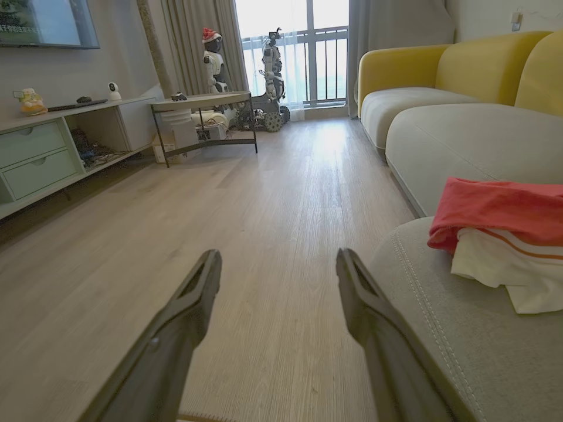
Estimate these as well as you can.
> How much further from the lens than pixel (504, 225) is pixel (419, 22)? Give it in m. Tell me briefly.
Looks like 2.72 meters.
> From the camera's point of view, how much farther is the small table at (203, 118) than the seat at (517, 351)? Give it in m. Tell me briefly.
About 2.73 meters.
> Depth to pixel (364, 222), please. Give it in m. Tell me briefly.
About 1.21 meters.
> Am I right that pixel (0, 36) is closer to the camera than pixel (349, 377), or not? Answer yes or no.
no
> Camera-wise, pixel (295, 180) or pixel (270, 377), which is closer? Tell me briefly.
Pixel (270, 377) is the nearer one.
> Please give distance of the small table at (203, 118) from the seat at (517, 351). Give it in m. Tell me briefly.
Roughly 3.10 meters in a straight line.
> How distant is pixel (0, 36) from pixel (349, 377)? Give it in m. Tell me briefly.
Just about 2.40 meters.
